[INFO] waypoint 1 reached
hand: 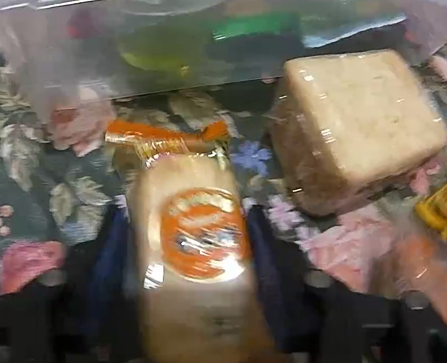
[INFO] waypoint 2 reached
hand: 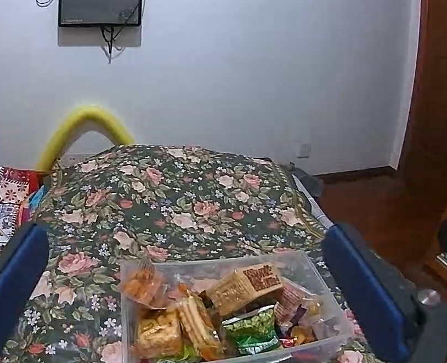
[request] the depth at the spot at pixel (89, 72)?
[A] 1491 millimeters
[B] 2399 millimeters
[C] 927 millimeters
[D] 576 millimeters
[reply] A
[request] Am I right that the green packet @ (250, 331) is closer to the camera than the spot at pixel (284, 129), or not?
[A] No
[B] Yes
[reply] B
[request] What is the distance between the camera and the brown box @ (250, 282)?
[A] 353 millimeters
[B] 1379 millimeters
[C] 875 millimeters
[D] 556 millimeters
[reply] A
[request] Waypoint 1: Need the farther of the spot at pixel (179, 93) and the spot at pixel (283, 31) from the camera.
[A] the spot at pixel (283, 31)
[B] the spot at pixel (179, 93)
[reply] B
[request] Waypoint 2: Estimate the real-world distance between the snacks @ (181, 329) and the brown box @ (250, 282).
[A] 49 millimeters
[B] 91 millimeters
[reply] B
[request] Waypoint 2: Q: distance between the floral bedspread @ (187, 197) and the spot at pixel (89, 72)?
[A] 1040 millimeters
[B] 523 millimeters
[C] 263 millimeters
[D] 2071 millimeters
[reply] A
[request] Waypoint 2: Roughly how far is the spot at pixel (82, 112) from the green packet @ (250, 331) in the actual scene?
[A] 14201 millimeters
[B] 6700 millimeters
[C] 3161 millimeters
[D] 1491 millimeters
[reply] D
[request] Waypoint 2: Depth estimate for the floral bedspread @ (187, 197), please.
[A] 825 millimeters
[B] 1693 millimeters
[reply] A
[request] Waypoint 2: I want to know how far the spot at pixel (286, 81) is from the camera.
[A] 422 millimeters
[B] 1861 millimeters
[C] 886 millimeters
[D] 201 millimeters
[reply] B
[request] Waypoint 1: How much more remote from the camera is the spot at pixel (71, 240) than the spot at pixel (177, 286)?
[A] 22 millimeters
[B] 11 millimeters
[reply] A
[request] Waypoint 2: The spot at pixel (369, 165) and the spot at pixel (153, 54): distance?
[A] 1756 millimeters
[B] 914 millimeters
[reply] A
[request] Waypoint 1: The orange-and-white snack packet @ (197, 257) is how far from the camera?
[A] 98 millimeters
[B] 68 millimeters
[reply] A
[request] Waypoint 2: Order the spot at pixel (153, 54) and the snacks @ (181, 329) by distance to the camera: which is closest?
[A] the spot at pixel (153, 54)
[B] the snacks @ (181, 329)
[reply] B
